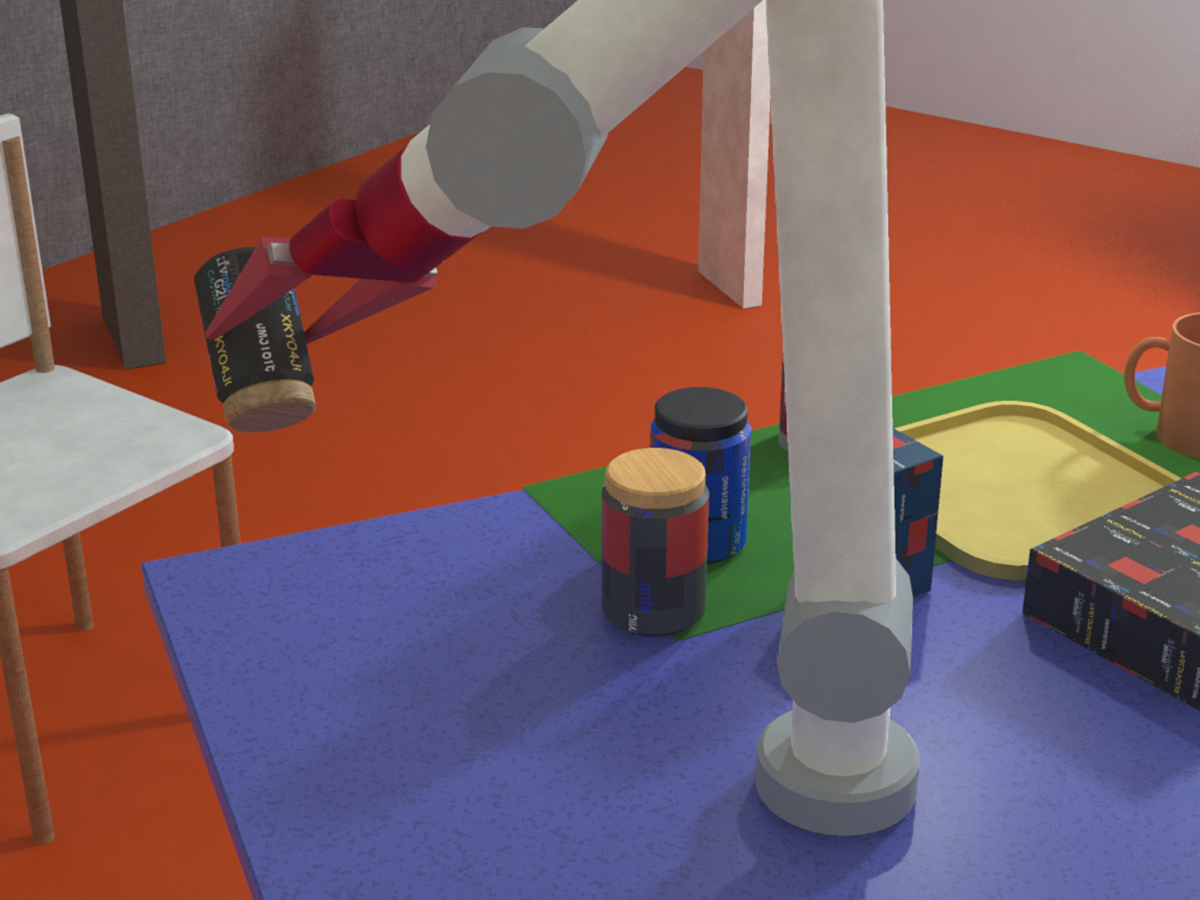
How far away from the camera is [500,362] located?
12.786 feet

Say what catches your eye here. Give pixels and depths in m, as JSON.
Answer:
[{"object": "jar", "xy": [654, 541], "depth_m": 1.385}]

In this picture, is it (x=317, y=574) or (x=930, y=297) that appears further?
(x=930, y=297)

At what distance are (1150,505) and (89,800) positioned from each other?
65.20 inches

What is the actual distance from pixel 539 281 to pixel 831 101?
10.845ft

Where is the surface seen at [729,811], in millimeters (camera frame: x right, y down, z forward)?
(87, 244, 1241)

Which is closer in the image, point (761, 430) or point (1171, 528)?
point (1171, 528)

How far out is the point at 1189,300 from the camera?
419.4 centimetres

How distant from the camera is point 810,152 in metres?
1.030

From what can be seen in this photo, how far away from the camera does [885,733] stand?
1.225 meters

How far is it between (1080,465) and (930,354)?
2.279m

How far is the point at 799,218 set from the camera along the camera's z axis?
1.053m

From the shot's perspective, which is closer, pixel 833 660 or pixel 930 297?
pixel 833 660

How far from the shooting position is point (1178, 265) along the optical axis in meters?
4.386

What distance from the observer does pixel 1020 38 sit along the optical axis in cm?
520.7

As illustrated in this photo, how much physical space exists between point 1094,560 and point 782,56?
575 millimetres

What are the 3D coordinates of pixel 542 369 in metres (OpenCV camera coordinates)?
(-0.121, -0.169, 3.865)

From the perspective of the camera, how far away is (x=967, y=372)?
151.52 inches
